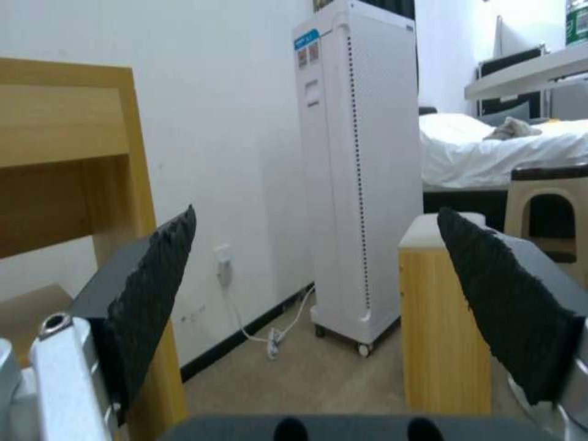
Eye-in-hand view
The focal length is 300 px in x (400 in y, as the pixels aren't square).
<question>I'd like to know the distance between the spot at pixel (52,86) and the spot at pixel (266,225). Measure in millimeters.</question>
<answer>1211</answer>
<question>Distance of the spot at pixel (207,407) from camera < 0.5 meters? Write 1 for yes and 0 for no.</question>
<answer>0</answer>
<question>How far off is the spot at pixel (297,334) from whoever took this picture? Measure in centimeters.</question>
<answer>149.8</answer>
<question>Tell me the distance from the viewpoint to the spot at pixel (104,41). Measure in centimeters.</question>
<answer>107.1</answer>
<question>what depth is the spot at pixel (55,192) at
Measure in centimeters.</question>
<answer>70.3</answer>
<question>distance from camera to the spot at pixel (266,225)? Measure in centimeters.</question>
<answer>159.8</answer>
